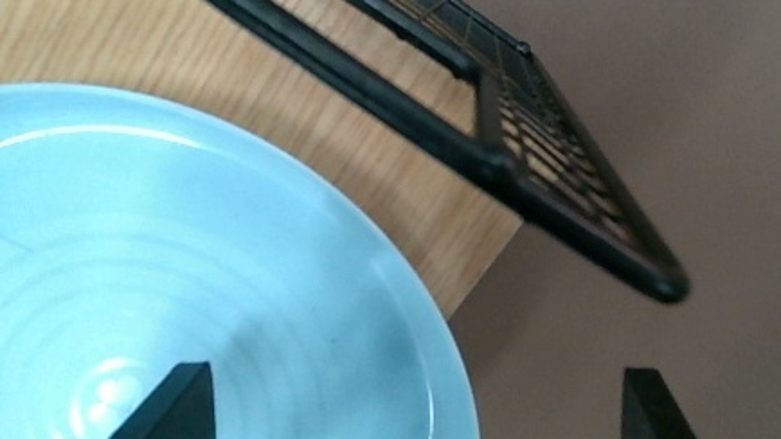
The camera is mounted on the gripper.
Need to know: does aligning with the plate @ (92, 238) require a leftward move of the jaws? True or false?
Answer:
true
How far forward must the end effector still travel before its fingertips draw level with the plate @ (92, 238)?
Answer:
1.0 cm
